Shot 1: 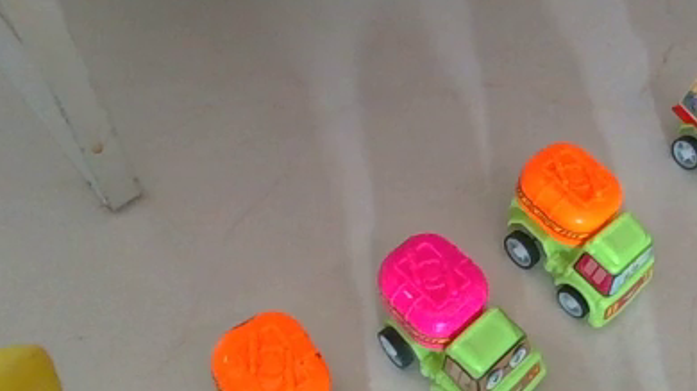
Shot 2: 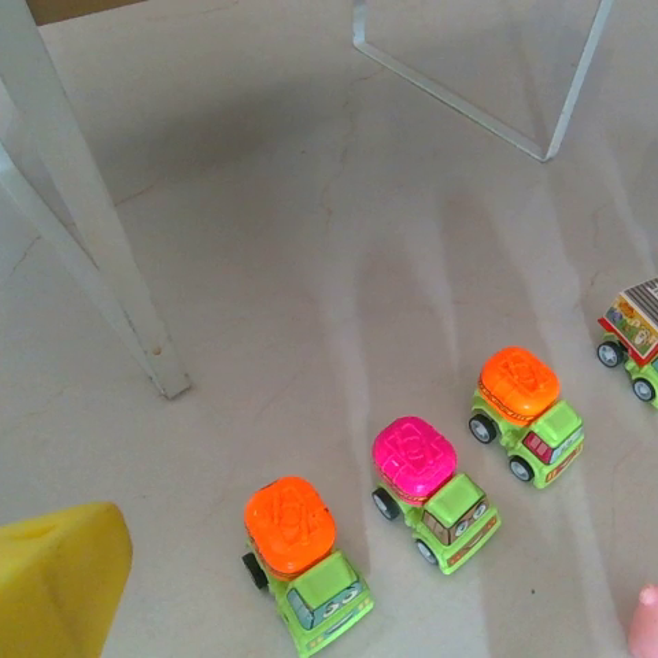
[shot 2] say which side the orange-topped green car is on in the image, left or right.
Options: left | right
right
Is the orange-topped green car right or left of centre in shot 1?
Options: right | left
right
